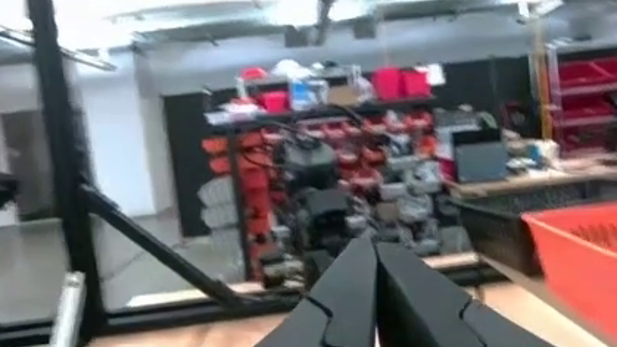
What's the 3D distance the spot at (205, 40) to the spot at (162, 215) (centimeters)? 159.7 centimeters
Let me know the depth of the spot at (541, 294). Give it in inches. 13.5 inches
